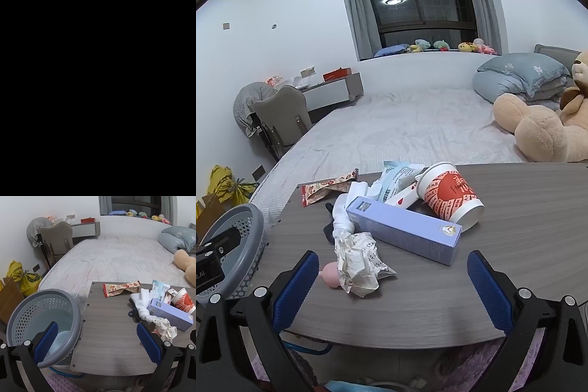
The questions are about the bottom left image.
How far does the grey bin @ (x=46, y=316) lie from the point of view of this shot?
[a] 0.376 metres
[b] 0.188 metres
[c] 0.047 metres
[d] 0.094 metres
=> [a]
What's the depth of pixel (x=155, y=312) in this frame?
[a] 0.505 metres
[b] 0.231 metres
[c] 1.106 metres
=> [b]
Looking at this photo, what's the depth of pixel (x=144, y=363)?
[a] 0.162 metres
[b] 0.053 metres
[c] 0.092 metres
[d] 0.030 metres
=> [a]
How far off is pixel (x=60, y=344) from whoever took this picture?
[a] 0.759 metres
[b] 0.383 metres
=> [b]
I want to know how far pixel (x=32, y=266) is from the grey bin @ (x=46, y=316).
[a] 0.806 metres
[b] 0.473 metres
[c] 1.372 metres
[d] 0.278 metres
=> [c]
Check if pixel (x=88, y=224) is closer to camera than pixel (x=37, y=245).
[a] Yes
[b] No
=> [a]
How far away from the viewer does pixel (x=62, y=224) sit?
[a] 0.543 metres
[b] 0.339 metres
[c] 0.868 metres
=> [c]
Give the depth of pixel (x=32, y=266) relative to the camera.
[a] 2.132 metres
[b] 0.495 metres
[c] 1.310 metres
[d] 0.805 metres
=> [c]
